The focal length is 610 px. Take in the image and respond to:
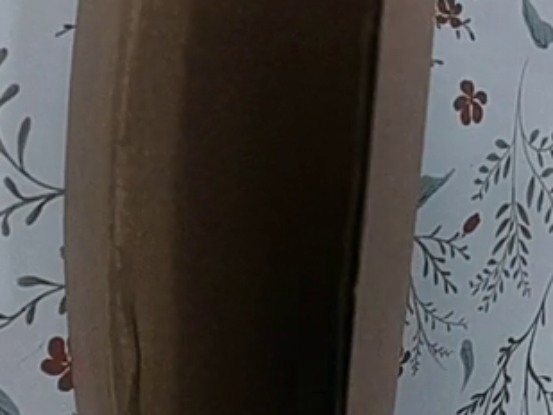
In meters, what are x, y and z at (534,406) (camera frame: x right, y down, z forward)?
(0.126, 0.102, 0.276)

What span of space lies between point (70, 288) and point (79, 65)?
0.207ft

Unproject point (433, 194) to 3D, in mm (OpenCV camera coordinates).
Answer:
(58, -5, 222)

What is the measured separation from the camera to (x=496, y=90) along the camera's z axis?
0.226m

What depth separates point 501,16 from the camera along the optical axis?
22.0 centimetres

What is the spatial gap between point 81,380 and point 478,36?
0.609ft

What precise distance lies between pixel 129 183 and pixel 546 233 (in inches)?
8.62

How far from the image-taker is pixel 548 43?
0.763 ft

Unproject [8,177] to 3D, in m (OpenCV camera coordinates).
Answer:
(-0.077, -0.008, 0.163)

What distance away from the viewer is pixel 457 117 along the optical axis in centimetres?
22.0

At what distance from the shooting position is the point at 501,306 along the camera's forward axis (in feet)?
0.820

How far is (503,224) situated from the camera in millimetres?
241

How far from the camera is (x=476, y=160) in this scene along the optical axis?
22.8 centimetres

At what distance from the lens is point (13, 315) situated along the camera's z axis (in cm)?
17.0

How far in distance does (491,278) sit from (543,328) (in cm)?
5.0

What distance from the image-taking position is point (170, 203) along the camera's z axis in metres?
0.089
